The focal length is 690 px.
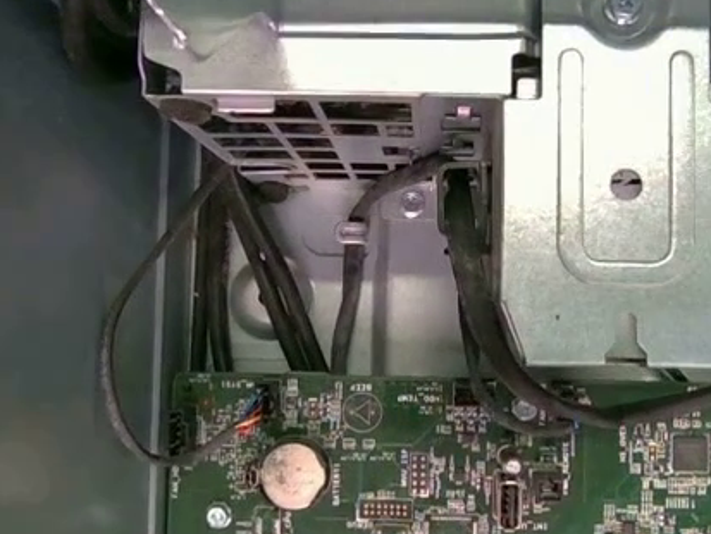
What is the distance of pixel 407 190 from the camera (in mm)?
226

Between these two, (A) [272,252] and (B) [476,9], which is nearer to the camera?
(B) [476,9]

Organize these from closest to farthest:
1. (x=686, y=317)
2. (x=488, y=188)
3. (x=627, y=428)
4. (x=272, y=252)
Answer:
(x=686, y=317), (x=488, y=188), (x=627, y=428), (x=272, y=252)

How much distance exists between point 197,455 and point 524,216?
122 millimetres

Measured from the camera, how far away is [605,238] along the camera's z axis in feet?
0.424

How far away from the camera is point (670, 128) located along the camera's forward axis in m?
0.130

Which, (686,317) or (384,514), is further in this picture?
(384,514)

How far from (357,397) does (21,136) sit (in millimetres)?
116

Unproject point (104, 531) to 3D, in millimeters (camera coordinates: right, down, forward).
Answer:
(-66, 69, 182)

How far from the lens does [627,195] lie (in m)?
0.131

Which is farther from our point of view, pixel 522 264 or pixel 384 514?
pixel 384 514

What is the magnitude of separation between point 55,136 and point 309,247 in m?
0.094

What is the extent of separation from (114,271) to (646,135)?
0.136 m

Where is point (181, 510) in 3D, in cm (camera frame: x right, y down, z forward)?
(-5.4, 7.6, 21.6)

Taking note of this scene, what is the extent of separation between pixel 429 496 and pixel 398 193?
98mm

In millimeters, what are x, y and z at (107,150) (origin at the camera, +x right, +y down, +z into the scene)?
(-63, -30, 183)

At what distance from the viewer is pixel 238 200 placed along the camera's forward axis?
0.225 metres

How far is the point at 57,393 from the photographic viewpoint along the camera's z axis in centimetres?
16.1

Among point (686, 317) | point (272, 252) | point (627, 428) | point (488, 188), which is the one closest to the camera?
point (686, 317)

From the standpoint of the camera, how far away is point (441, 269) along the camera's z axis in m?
0.228

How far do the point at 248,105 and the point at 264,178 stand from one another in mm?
79

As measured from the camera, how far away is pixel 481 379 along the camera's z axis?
0.205 meters

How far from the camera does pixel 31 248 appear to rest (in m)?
0.152
